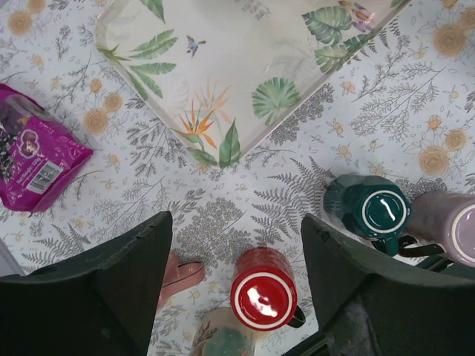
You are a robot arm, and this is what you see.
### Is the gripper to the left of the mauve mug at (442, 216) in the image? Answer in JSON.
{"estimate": true}

